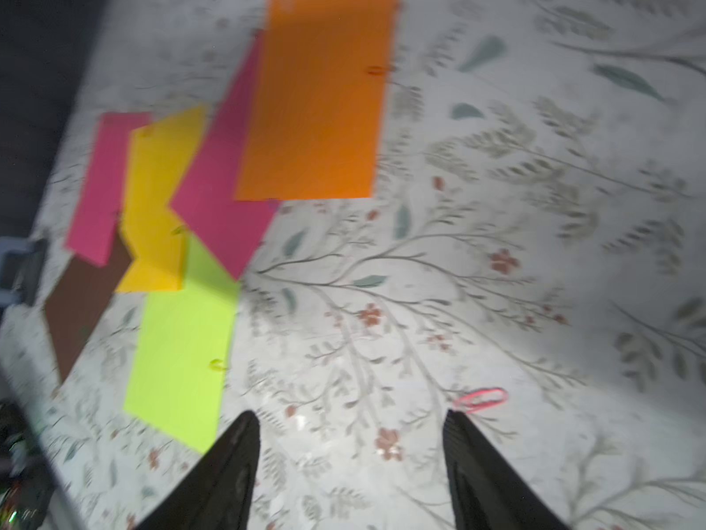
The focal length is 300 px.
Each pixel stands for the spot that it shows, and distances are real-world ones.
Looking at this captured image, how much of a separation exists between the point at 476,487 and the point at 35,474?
0.559m

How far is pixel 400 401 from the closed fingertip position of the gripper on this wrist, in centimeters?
10.3

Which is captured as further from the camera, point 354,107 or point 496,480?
point 354,107

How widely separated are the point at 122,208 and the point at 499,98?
1.538 feet

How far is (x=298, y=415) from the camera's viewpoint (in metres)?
0.222

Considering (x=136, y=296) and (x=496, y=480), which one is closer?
(x=496, y=480)

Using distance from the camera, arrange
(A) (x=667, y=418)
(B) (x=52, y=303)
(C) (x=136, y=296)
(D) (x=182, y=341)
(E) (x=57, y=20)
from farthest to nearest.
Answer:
(E) (x=57, y=20)
(B) (x=52, y=303)
(C) (x=136, y=296)
(D) (x=182, y=341)
(A) (x=667, y=418)

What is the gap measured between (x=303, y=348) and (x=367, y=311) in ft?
0.198

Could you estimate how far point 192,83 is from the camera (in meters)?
0.380

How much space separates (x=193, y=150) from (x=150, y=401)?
0.260m

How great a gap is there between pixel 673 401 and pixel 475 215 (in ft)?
0.398

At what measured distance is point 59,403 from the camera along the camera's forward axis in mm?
397

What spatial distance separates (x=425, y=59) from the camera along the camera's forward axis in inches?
8.80

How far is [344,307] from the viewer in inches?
8.65

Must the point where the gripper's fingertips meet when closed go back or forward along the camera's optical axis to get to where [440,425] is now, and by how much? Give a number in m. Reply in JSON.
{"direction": "forward", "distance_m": 0.080}

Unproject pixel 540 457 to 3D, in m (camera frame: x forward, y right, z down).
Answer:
(0.152, 0.095, 0.091)

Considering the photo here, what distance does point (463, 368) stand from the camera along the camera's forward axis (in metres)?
0.175

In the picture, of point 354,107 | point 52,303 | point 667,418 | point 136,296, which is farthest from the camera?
point 52,303

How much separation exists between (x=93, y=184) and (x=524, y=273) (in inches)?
23.59

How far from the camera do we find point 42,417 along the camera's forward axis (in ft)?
1.351

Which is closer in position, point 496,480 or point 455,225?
point 496,480

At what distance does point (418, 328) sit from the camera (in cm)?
19.2

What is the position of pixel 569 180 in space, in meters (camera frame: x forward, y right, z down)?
(0.166, 0.122, -0.045)

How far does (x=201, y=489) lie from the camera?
64 mm

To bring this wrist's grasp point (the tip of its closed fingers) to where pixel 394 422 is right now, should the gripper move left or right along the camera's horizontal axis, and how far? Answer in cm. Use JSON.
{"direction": "right", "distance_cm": 2.5}

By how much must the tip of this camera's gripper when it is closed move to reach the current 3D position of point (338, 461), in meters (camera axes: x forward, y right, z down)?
(0.106, -0.011, 0.074)

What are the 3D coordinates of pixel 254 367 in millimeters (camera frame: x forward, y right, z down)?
(251, -83, 80)
